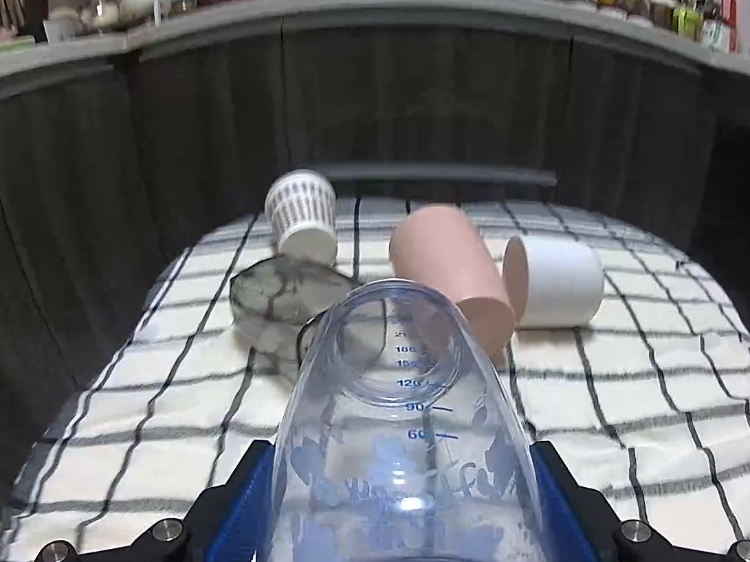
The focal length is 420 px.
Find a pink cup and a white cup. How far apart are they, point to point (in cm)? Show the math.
Pink cup: at (438, 249), depth ≈ 27.3 cm
White cup: at (552, 277), depth ≈ 26.8 cm
Difference in the image plane ≈ 7.9 cm
Depth difference = 27.3 − 26.8 = 0.5 cm
Straight-line distance = √(difference in the image plane² + depth difference²) = √(7.9² + 0.5²) = 7.9 cm
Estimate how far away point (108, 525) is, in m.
0.167
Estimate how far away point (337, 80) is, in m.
0.733
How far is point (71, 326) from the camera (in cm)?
62.3
